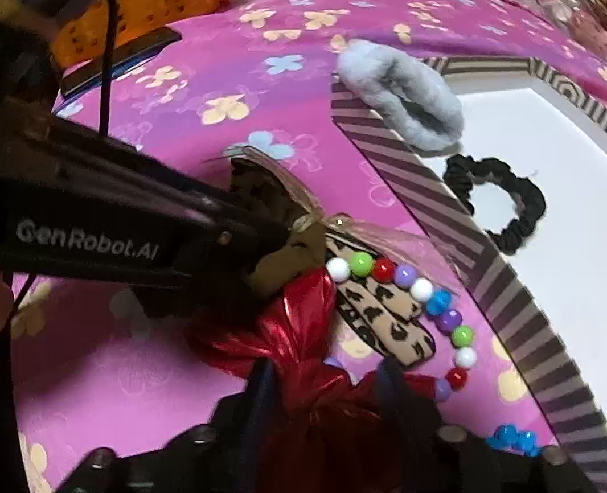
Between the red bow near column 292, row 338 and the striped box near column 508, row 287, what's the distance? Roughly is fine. approx 3 inches
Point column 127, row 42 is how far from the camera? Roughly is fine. Maybe 14 inches.
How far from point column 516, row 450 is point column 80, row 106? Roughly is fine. Looks like 17 inches.
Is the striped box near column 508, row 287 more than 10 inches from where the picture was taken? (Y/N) N.
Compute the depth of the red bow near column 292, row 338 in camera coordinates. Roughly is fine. I'd say 5 inches.
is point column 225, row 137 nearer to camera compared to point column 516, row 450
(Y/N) N.
